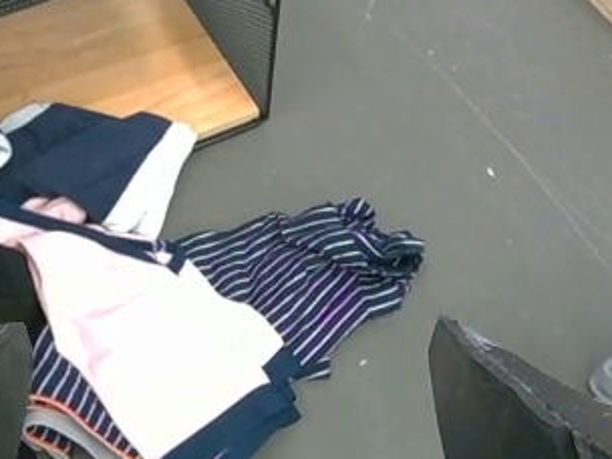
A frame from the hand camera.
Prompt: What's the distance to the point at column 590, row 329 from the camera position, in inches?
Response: 18.1 in

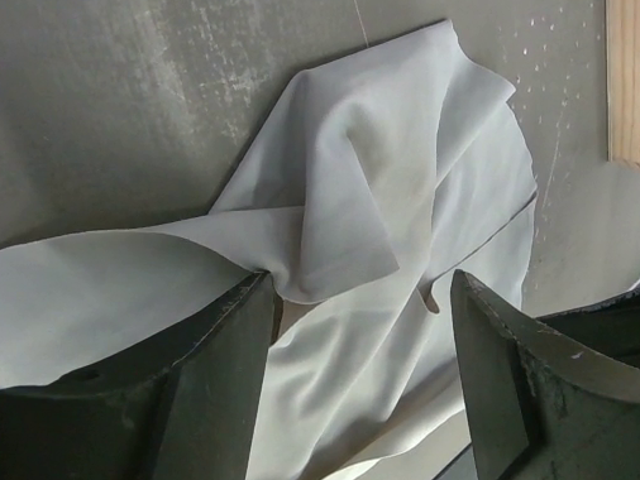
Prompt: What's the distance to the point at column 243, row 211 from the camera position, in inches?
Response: 5.9 in

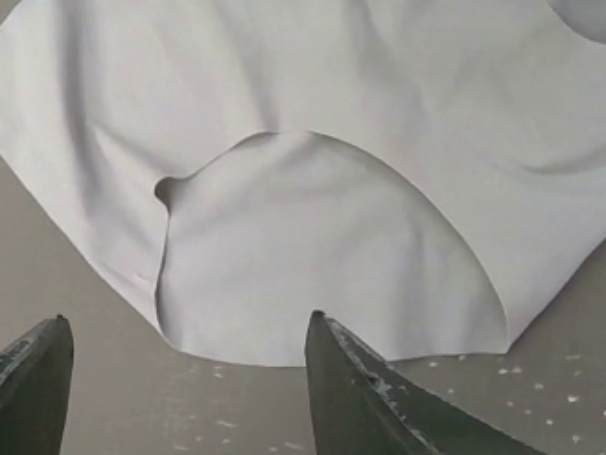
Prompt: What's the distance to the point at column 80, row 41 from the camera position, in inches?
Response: 10.9 in

